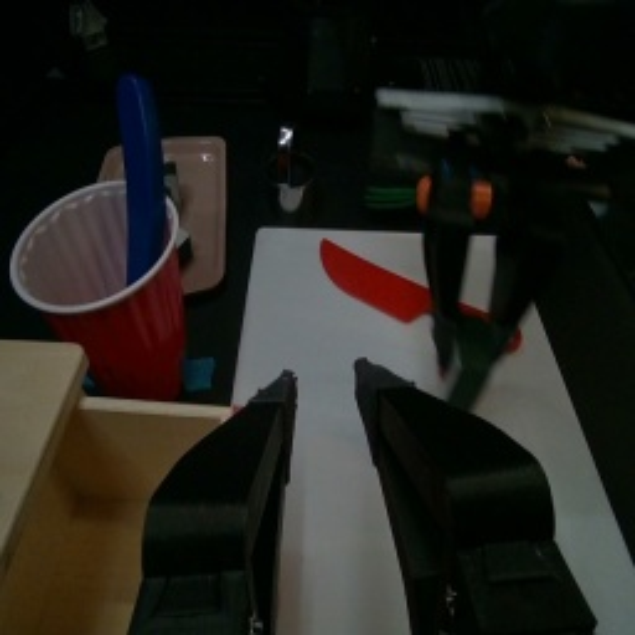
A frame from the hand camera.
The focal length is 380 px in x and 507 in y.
In the comparison between point column 50, row 507 and point column 380, row 393, the closer to the camera is point column 380, row 393.
The range from the camera to point column 338, row 246 is 14.4 inches.
The direct distance between point column 50, row 507 and point column 261, row 477 works out to 7.5 inches.
